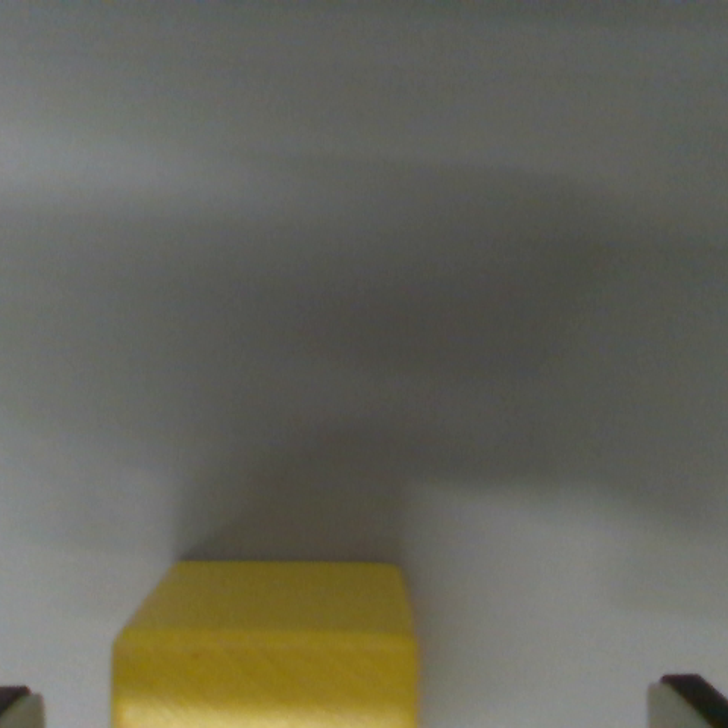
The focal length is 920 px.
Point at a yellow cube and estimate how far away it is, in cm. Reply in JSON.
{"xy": [238, 643], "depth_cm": 13.5}
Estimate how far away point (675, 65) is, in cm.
17.4
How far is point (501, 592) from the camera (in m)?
0.179
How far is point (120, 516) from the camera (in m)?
0.179
